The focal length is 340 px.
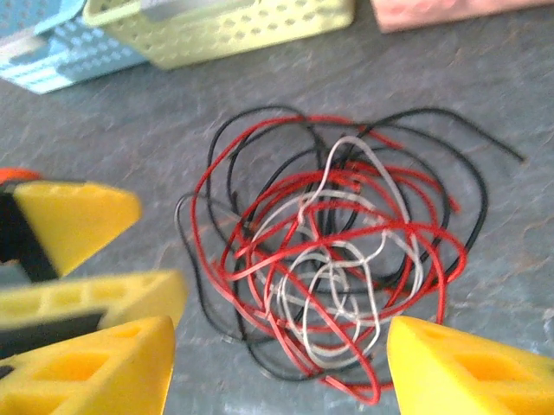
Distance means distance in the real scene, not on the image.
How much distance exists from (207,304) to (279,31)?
222 millimetres

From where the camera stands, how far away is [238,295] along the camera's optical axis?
0.820ft

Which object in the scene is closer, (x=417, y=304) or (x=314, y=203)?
(x=417, y=304)

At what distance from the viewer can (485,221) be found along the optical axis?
19.5cm

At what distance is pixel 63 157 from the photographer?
1.239ft

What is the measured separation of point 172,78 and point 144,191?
0.380 feet

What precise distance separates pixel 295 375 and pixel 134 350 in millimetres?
176

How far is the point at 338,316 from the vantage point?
0.714 feet

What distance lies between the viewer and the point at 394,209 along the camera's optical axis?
0.702 feet

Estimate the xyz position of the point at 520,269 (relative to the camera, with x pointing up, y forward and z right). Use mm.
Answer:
(-35, 183, 131)

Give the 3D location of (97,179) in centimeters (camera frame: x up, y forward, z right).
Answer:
(2.6, 34.6, -18.8)

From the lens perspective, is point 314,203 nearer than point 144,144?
Yes

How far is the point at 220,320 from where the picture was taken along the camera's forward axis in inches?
9.92

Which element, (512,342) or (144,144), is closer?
(512,342)

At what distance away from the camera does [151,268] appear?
290 mm

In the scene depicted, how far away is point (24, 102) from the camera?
440 mm

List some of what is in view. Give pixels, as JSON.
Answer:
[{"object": "cables", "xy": [338, 259]}]

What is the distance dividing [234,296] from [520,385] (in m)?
0.19
